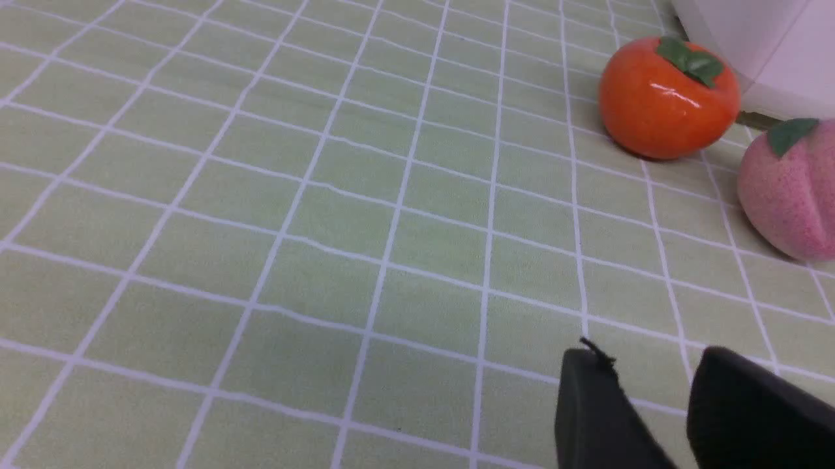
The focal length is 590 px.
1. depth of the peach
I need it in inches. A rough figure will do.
12 inches
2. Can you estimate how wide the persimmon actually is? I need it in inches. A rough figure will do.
3 inches
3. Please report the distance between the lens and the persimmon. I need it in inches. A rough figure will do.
13 inches
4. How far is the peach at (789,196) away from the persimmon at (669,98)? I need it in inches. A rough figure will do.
3 inches
